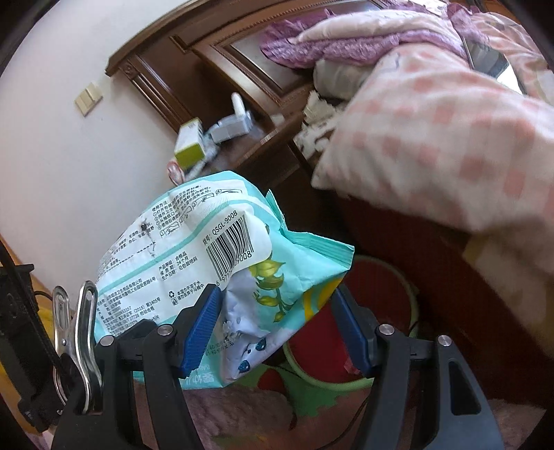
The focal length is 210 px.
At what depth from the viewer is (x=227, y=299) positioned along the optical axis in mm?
110

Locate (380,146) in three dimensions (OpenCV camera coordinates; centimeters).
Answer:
(8.3, -6.9, 14.8)

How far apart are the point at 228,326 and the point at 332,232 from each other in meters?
0.32

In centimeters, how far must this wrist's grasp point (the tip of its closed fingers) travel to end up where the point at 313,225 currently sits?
26.2

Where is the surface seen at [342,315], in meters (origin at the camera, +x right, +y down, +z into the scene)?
(0.030, 0.039, 0.091)

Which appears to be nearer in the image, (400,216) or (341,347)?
(400,216)

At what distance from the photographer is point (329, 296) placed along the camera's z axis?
10.4cm

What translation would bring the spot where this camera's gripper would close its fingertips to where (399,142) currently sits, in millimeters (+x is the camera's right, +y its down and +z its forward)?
(91, -105, 3)

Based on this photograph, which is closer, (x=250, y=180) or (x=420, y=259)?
(x=420, y=259)

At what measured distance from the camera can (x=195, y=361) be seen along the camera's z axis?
6.8 centimetres

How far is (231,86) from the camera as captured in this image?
40.2 cm

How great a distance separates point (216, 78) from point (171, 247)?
1.735ft

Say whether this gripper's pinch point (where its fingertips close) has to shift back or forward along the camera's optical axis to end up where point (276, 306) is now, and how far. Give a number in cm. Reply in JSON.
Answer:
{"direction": "back", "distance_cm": 2.2}

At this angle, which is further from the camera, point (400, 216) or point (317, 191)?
point (317, 191)

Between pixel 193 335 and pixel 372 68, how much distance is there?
1.257ft

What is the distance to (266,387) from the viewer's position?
1.652 ft

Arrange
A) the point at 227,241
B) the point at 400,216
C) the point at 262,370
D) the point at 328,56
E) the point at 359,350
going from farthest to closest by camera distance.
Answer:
1. the point at 262,370
2. the point at 328,56
3. the point at 400,216
4. the point at 227,241
5. the point at 359,350

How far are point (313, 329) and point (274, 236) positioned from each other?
1.285 ft

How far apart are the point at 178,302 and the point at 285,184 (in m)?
0.25

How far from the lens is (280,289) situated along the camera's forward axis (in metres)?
0.11

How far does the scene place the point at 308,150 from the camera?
0.33 metres

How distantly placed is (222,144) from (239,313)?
37.6 cm

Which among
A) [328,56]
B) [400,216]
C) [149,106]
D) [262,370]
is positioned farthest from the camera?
[262,370]

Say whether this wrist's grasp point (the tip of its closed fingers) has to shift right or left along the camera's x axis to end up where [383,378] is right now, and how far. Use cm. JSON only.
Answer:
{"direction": "right", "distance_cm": 3.2}

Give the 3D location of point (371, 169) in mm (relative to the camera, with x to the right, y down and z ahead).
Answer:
(79, -53, 164)

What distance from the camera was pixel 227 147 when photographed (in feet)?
1.24

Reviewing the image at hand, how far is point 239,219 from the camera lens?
0.379 ft
